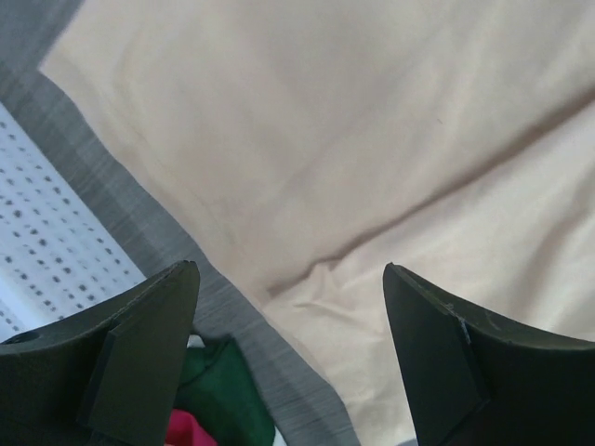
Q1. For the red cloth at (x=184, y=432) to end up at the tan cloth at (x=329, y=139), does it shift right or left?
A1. right

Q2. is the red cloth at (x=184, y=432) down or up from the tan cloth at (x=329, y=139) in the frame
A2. down

